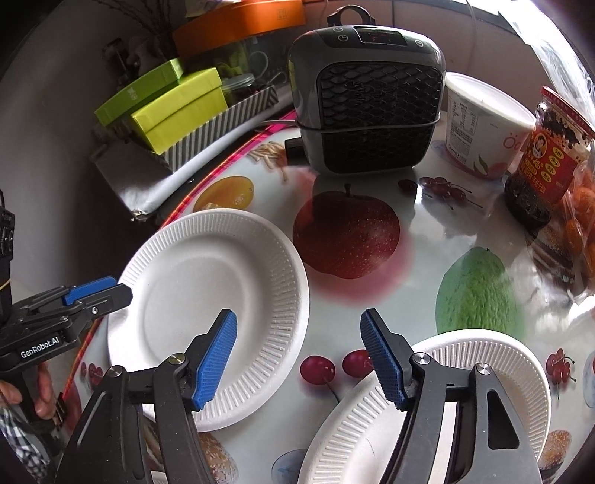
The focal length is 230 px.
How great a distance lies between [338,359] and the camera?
0.413 ft

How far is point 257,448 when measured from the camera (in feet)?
0.34

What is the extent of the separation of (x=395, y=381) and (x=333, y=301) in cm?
8.1

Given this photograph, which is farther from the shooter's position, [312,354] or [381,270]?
[381,270]

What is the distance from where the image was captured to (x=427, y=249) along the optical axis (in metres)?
0.15

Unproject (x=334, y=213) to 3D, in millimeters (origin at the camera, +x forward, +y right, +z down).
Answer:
(182, 30, -32)

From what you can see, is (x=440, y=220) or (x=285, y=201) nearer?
(x=440, y=220)

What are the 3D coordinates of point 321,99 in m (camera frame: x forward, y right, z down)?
(0.124, 0.016, -0.099)

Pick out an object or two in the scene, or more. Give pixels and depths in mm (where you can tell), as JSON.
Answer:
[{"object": "white tub", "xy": [479, 126]}, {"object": "grey fan heater", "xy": [368, 93], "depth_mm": 118}, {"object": "red-labelled jar", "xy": [546, 156]}]

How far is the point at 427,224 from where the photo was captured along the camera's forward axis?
0.16 metres

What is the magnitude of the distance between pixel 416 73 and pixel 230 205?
0.19 metres

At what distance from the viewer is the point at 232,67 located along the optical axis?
319 millimetres

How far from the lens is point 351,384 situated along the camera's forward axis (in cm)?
11.6

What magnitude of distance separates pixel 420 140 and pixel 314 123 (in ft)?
0.30

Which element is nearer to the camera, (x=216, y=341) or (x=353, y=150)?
(x=216, y=341)

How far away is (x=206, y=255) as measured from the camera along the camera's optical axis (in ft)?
0.60

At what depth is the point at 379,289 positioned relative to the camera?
144 millimetres
